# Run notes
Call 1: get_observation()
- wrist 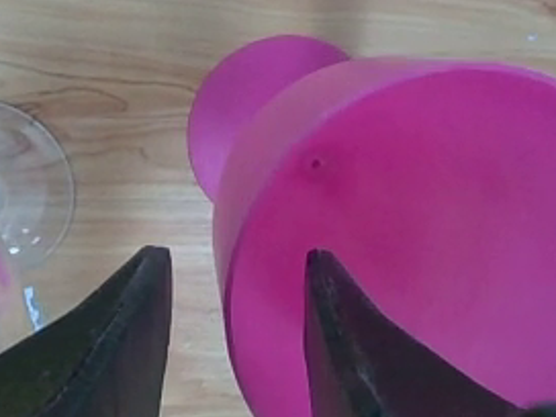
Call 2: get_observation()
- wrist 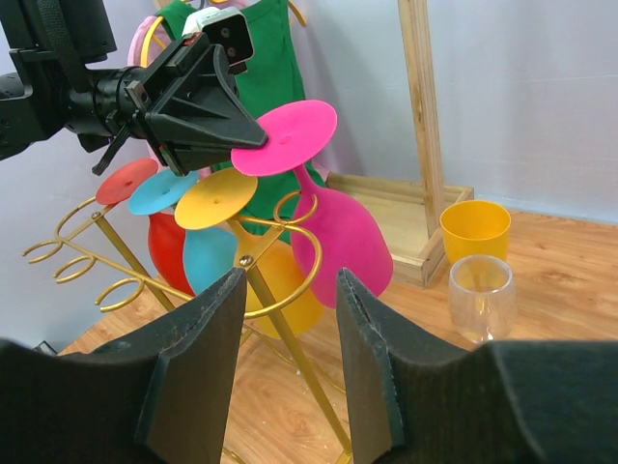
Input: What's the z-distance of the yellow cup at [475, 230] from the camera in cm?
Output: Estimated at 51.2 centimetres.
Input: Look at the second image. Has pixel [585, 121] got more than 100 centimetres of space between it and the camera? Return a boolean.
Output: false
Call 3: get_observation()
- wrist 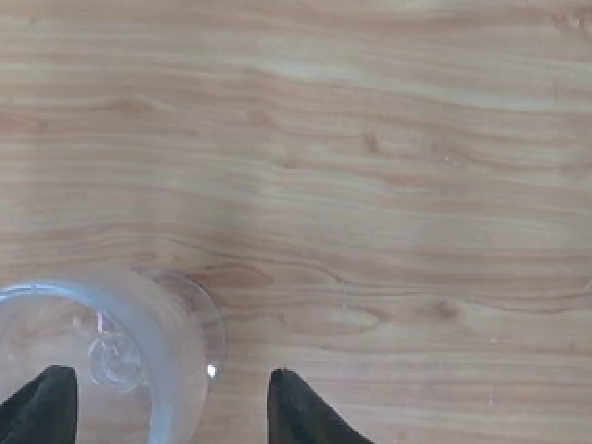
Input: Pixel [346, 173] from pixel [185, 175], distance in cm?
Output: Close to 7.4 centimetres.
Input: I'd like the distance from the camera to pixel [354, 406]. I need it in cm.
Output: About 34.4 centimetres from the camera.
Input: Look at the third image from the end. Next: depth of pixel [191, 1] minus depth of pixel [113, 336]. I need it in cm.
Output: I'd say 18.0 centimetres.
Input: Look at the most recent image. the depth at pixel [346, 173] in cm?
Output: Its depth is about 35.2 centimetres.
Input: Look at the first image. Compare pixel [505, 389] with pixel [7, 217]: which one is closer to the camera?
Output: pixel [505, 389]
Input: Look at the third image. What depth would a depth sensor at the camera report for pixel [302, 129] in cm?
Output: I'd estimate 35.2 centimetres.
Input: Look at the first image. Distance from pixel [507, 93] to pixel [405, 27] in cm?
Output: That's roughly 15.5 centimetres.
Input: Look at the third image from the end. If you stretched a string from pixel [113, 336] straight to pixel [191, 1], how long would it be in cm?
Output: About 20.2 centimetres.
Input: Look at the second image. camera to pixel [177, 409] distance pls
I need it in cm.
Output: Looks like 7.1 centimetres.
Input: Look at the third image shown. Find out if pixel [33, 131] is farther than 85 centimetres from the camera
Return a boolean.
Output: false
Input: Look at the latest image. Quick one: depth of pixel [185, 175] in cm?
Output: That's 34.8 centimetres.
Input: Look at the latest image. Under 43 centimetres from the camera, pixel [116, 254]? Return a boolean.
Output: true
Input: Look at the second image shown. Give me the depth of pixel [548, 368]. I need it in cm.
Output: I'd say 3.2 centimetres.
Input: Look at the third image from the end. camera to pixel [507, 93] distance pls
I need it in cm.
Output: That's 14.9 centimetres.
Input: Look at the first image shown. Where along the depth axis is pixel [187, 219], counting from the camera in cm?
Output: 30.2 centimetres from the camera.
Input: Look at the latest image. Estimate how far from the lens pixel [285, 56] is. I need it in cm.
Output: Its depth is about 35.4 centimetres.
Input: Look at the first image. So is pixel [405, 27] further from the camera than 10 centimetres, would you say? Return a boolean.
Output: true
